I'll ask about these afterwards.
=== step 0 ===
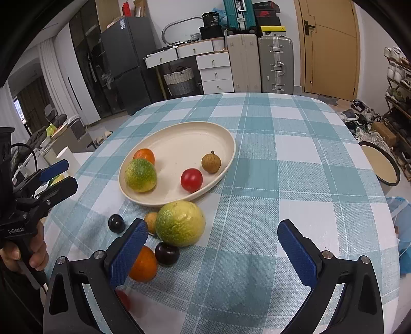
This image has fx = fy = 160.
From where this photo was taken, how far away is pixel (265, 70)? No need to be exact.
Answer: 1360mm
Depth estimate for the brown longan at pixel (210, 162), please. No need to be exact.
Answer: 226mm
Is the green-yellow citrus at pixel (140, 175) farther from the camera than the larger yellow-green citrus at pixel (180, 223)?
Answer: Yes
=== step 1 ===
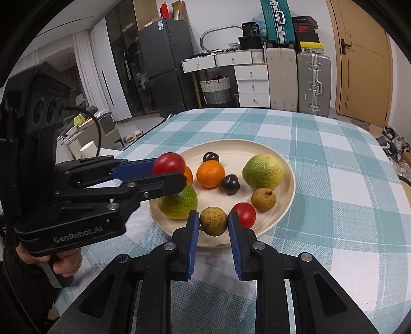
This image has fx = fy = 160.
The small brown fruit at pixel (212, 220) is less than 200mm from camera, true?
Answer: Yes
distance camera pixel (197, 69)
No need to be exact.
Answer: 1555mm
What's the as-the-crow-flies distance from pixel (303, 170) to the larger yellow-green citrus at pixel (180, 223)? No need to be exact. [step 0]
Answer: 197mm
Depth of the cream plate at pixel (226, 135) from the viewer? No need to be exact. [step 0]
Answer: 272mm
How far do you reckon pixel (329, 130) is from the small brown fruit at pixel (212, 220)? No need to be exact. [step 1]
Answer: 413mm
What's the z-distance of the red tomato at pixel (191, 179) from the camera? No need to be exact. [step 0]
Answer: 206mm
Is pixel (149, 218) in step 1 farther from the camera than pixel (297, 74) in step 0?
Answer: No
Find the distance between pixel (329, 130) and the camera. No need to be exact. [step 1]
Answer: 327mm
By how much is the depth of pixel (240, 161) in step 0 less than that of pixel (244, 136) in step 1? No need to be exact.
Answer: 102mm
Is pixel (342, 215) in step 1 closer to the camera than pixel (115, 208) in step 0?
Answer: Yes
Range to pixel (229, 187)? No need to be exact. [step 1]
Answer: 215mm
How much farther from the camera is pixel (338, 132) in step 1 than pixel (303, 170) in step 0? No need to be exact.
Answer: 97mm
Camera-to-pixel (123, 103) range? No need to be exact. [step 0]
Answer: 1994mm
